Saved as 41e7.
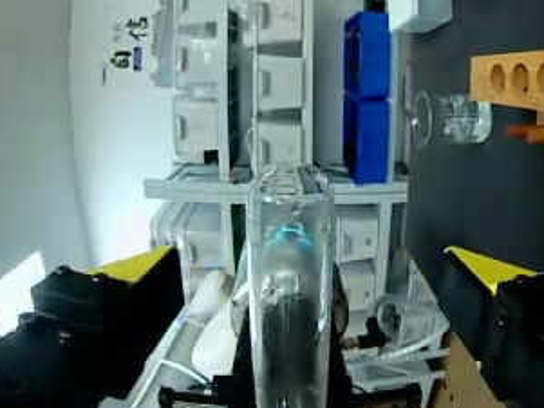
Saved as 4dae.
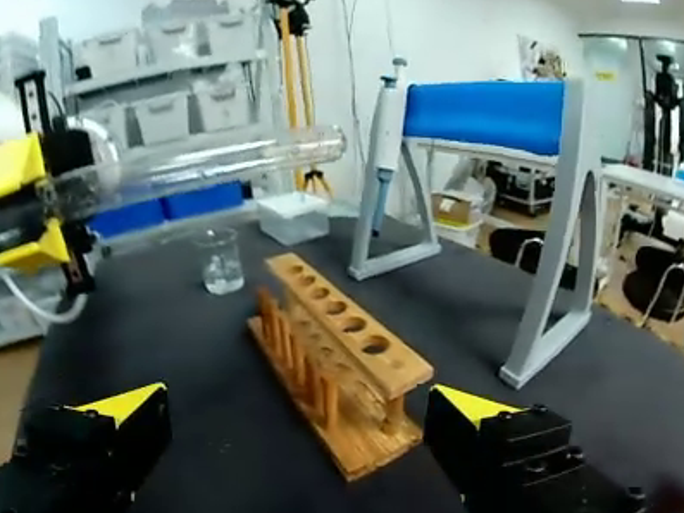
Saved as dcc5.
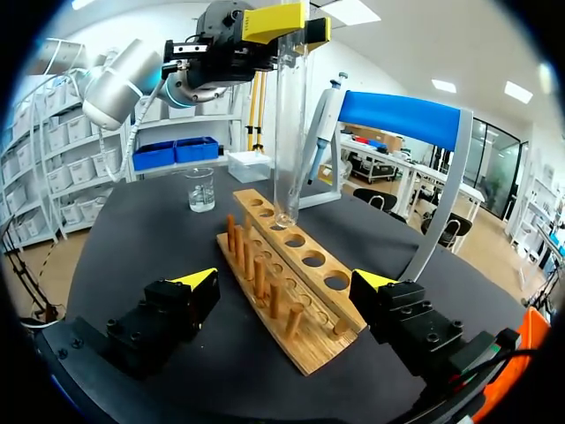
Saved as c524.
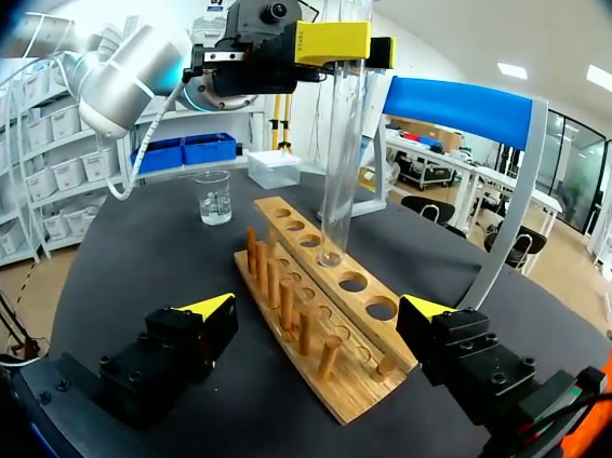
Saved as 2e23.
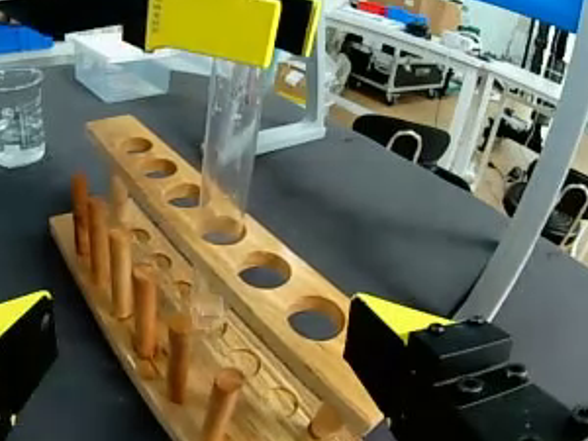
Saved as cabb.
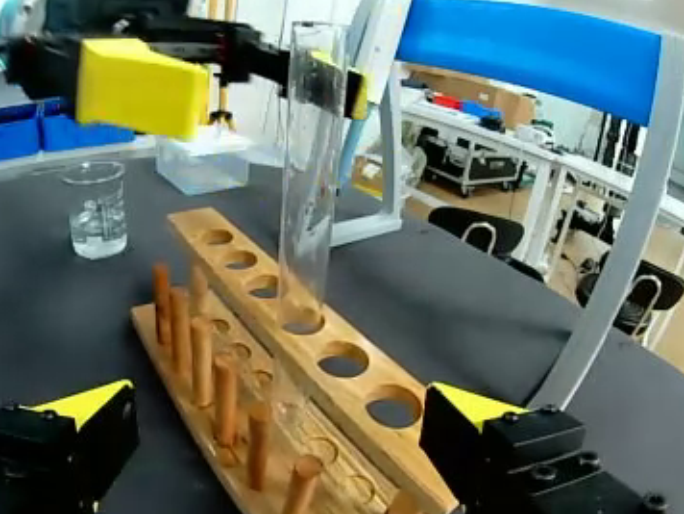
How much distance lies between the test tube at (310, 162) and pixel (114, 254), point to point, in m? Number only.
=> 0.30
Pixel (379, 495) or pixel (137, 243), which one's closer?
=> pixel (379, 495)
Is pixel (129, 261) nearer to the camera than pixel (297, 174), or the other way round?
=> pixel (297, 174)
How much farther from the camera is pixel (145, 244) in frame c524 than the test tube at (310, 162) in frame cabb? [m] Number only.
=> 0.17
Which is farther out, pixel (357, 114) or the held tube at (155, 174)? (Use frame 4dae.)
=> pixel (357, 114)
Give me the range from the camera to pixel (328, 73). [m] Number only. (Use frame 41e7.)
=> 2.25
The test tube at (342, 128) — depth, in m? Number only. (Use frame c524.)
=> 0.13
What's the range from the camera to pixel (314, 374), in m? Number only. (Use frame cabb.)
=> 0.15
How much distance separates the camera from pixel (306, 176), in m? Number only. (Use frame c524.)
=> 0.63
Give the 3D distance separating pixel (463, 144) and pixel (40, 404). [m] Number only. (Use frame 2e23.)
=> 1.96
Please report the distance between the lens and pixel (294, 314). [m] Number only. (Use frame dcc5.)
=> 0.13
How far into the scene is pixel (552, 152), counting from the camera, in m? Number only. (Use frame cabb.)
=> 1.60
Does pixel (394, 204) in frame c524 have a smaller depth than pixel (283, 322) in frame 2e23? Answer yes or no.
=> no
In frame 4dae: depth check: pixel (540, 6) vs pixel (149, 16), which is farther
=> pixel (540, 6)
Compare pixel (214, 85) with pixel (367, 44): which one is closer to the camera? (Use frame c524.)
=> pixel (367, 44)
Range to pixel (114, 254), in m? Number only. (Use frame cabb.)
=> 0.35
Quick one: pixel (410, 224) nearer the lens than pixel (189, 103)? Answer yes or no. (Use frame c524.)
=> no
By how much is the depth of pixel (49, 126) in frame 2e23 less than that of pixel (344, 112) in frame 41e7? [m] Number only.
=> 1.86
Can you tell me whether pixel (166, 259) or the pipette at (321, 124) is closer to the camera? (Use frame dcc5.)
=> pixel (166, 259)
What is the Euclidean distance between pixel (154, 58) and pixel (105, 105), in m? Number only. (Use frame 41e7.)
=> 0.49
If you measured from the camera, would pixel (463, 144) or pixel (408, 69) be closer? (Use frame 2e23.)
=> pixel (463, 144)
